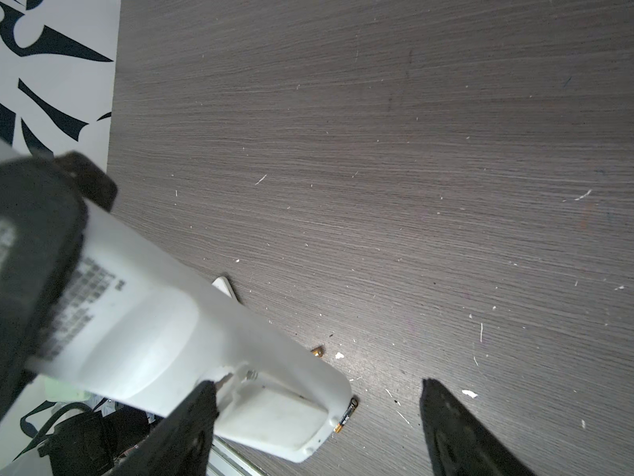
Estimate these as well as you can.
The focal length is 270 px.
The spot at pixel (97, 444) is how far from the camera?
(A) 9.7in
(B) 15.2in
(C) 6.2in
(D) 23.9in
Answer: (B)
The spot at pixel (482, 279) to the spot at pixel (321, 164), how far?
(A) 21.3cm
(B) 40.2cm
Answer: (A)
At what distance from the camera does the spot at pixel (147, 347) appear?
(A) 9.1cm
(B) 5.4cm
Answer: (A)
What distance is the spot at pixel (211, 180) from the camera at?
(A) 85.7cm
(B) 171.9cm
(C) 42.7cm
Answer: (C)
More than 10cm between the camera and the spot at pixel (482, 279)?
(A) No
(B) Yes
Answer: (B)
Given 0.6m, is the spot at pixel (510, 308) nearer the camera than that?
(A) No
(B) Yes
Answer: (B)
